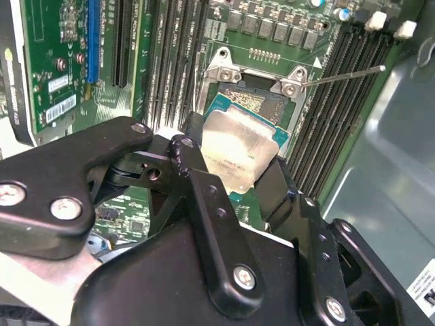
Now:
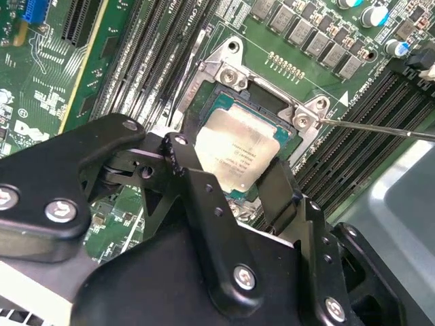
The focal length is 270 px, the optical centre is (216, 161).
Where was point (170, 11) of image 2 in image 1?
[174, 45]
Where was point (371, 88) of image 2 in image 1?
[334, 49]
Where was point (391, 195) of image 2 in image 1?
[383, 126]
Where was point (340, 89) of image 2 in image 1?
[311, 57]
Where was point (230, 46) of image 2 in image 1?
[221, 54]
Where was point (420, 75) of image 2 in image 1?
[365, 28]
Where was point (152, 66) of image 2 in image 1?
[173, 85]
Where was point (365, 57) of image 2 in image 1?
[321, 28]
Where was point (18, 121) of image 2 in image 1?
hidden
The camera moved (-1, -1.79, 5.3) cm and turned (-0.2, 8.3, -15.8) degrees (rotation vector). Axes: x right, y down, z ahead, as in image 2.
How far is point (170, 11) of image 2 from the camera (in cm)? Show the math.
In image 1: (174, 45)
Lens distortion: small
With the camera's turn undone = (174, 45) rotated by (0.2, -8.3, 15.8) degrees = (168, 28)
Shift in y = 28 - 11 = 17 px
Pixels from centre = 28 - 161 = -133 px
Depth = (focal length * move down - pixels from centre * move ahead) / shift = (270 * (-1.79) - (-133) * 5.3) / 17 = (-483.3 - (-704.9)) / 17 = 221.6 / 17 = 13.0 cm
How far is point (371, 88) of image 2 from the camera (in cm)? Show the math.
In image 1: (334, 49)
Lens distortion: small
With the camera's turn undone = (334, 49) rotated by (0.2, -8.3, 15.8) degrees = (315, 83)
Shift in x = 315 - 371 = -56 px
Pixels from centre = 315 - 216 = 99 px
Depth = (focal length * move right - pixels from centre * move ahead) / shift = (270 * (-1) - 99 * 5.3) / (-56) = (-270 - 524.7) / (-56) = -794.7 / (-56) = 14.2 cm
